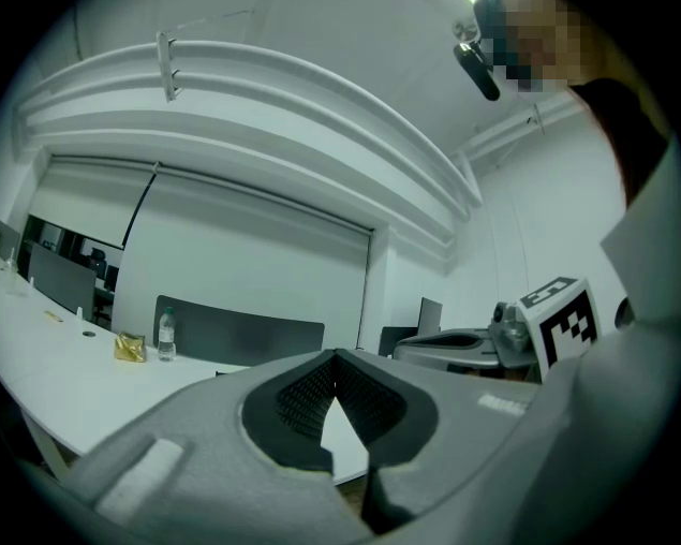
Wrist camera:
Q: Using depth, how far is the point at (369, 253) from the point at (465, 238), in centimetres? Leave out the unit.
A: 131.7
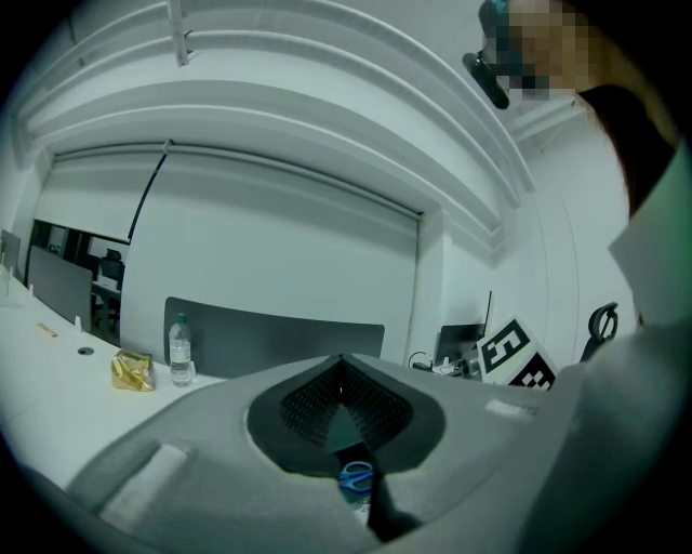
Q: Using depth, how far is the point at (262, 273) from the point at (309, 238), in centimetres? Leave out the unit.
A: 30.5
